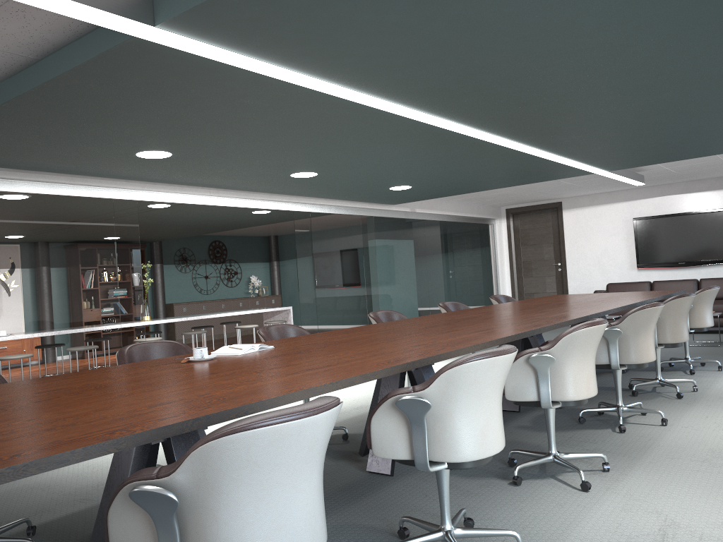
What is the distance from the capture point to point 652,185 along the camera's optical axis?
32.2ft

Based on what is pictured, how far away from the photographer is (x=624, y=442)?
11.7ft

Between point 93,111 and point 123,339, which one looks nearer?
point 93,111

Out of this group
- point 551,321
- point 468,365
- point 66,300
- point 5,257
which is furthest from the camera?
point 66,300

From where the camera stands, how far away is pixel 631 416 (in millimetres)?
4168

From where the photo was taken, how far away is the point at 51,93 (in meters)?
3.05

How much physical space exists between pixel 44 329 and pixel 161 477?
13.7 feet

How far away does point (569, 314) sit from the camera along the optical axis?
4114 mm

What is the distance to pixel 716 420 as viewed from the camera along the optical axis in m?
3.90

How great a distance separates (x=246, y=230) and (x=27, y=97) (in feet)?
32.6

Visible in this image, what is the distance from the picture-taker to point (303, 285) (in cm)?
732

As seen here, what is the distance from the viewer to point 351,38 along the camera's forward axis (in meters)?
2.62

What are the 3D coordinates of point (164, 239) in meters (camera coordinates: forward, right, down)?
(11.68, -3.68, -0.59)

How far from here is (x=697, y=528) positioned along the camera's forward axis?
2.37 meters

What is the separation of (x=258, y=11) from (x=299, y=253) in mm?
5059

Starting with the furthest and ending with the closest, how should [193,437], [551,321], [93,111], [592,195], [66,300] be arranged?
[592,195], [66,300], [551,321], [93,111], [193,437]

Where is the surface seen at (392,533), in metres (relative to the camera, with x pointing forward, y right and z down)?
(2.51, 0.12, 1.05)

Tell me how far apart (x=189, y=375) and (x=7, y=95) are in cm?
187

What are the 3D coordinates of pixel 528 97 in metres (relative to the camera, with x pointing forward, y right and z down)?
(3.70, 0.99, -1.02)

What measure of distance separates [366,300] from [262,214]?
1912mm

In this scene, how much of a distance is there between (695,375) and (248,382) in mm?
4724

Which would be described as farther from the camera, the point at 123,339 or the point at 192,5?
the point at 123,339

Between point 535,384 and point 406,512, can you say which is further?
point 535,384
